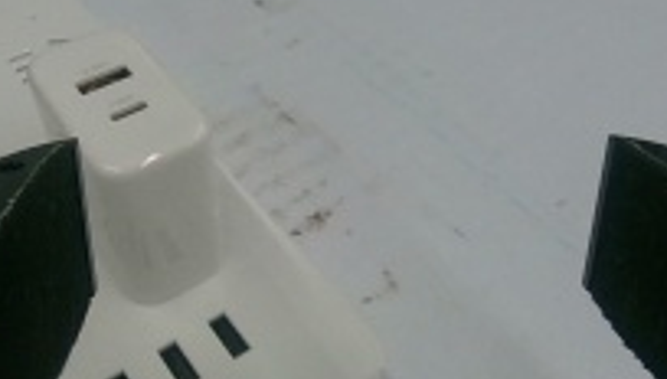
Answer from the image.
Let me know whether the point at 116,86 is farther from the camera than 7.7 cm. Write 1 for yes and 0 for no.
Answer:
1
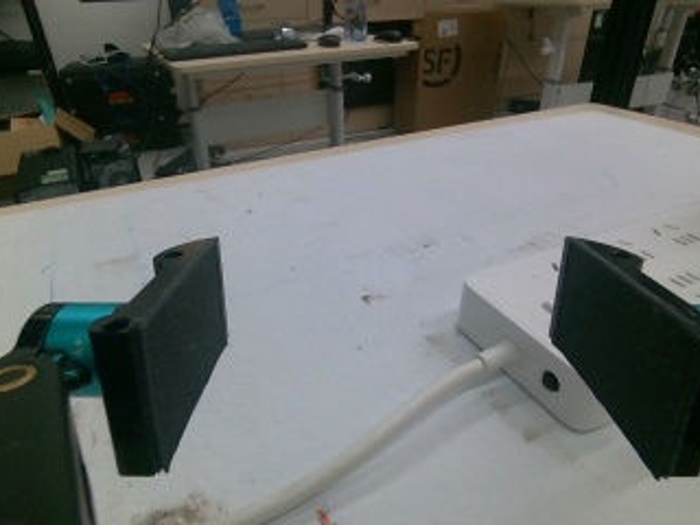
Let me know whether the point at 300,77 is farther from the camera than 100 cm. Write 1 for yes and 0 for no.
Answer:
1
